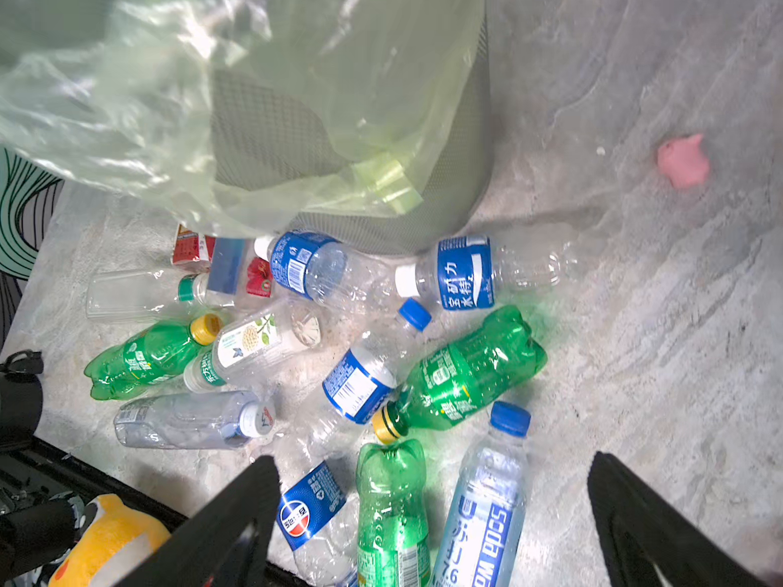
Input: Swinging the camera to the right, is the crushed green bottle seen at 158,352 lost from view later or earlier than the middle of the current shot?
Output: earlier
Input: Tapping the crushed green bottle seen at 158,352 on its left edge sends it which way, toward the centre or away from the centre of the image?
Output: toward the centre
